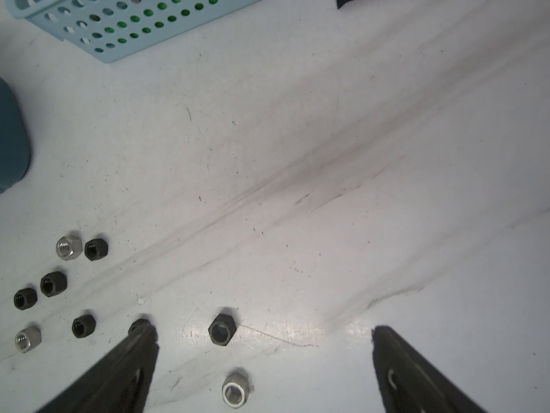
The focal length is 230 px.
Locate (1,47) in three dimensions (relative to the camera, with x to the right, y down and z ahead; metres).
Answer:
(-0.368, -0.200, 0.294)

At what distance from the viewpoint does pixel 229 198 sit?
0.234m

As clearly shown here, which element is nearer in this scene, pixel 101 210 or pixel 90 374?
pixel 90 374

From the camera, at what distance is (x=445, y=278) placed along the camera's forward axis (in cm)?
20.1

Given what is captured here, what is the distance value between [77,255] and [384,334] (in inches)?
12.81

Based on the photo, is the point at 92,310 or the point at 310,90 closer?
the point at 310,90

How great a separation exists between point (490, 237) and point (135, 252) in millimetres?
337

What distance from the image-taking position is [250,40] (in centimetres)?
23.3

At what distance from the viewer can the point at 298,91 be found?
224 millimetres

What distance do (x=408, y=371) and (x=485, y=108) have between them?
0.218 meters

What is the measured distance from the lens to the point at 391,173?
8.24 inches

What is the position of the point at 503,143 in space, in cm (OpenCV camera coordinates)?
(18.5, -4.8, 19.6)

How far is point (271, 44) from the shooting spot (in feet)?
0.752

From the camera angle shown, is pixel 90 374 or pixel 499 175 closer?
pixel 90 374

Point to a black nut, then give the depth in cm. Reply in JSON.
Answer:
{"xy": [223, 330], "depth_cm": 23.1}

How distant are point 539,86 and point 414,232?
14.1 centimetres

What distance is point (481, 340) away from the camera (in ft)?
0.643

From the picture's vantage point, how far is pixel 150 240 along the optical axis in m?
0.249
